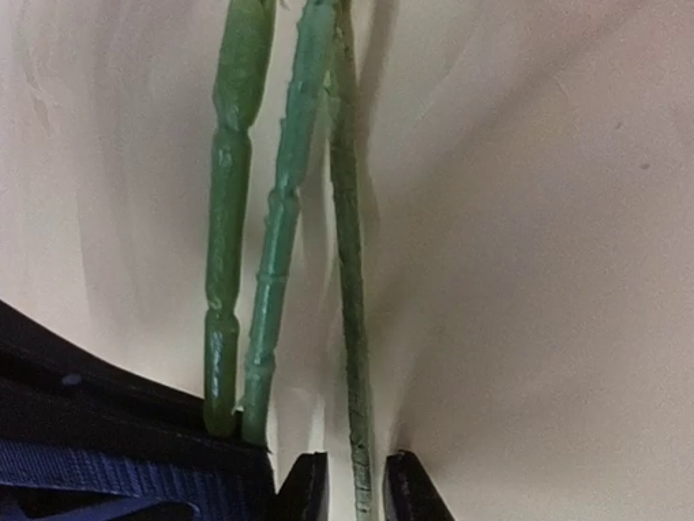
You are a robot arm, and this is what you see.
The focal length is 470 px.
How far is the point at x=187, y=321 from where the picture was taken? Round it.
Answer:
Roughly 13cm.
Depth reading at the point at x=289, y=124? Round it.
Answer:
Roughly 10cm.
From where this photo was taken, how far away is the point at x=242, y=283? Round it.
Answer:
Roughly 11cm.
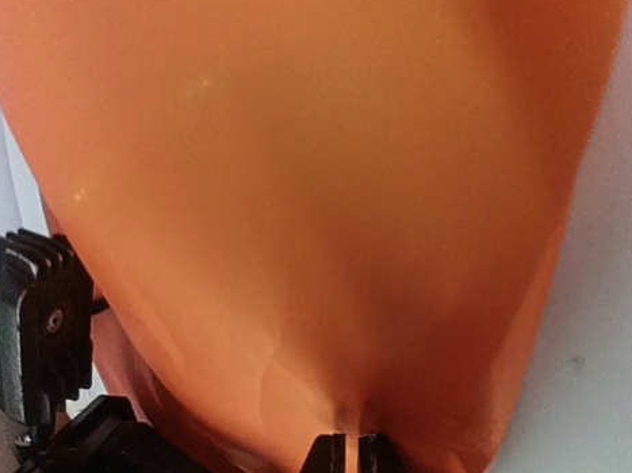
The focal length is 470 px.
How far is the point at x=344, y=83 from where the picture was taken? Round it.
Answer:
Roughly 7cm.
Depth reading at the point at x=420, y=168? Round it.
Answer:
Roughly 7cm.
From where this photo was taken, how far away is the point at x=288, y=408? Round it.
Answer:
Roughly 12cm.
